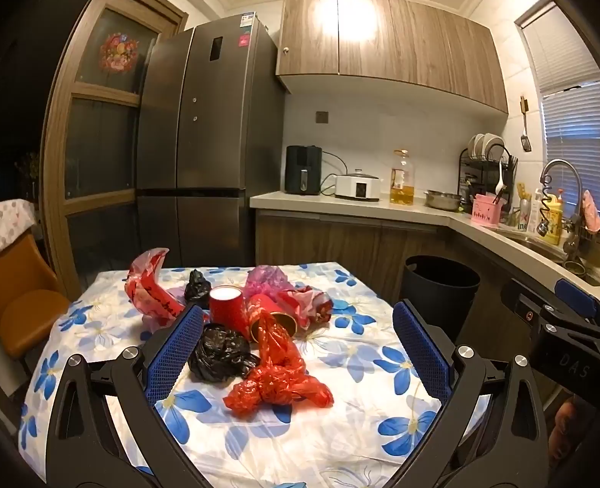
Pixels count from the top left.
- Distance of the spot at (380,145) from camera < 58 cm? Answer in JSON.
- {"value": false}
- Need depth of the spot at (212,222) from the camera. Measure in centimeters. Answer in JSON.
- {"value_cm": 105.3}
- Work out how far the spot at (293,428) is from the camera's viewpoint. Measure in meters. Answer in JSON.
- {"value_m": 0.213}
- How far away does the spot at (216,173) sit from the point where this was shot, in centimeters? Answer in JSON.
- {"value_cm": 98.1}
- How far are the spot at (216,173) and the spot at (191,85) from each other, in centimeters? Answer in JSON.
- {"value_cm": 51.0}
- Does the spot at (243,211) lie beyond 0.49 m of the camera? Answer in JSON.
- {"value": true}
